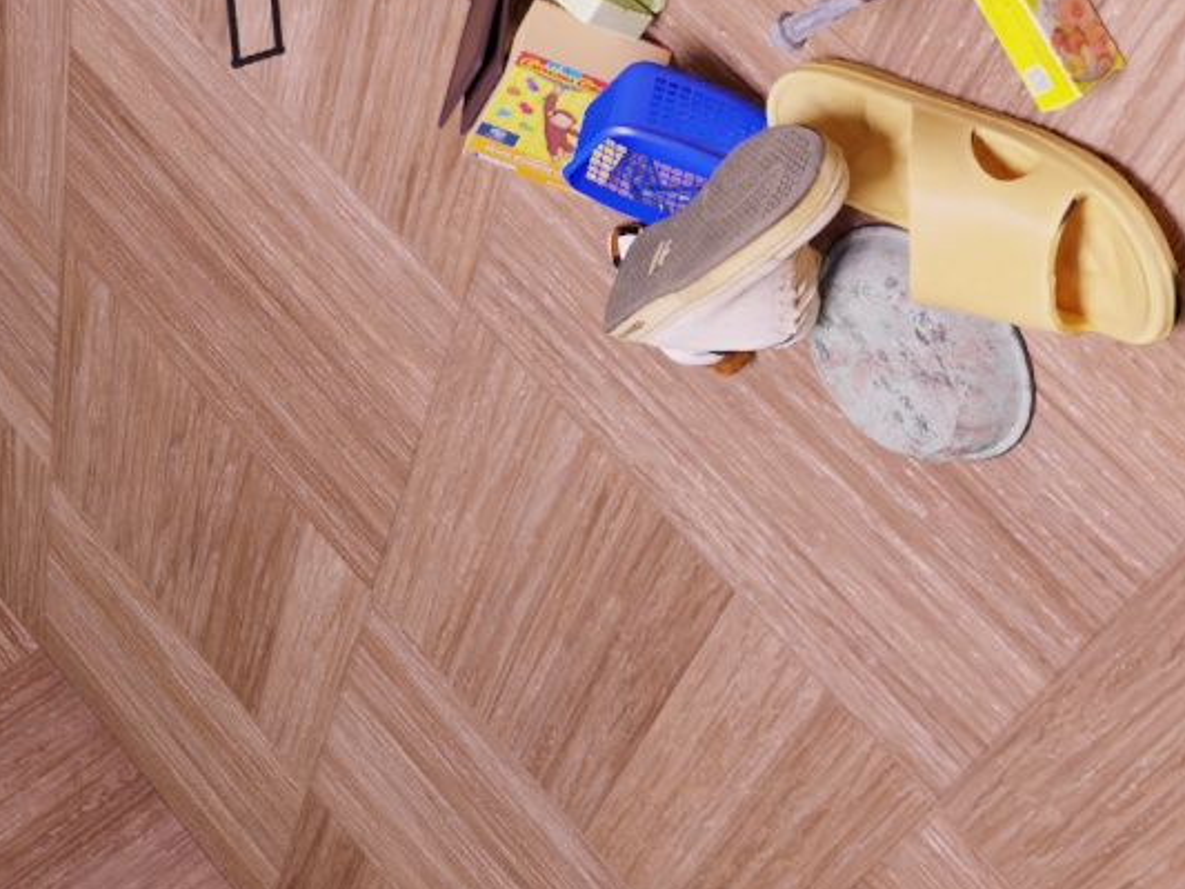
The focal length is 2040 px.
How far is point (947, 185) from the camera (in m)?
1.028
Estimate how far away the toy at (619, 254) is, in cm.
128.3
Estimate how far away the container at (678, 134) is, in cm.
118.9
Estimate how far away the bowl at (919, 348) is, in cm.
117.8
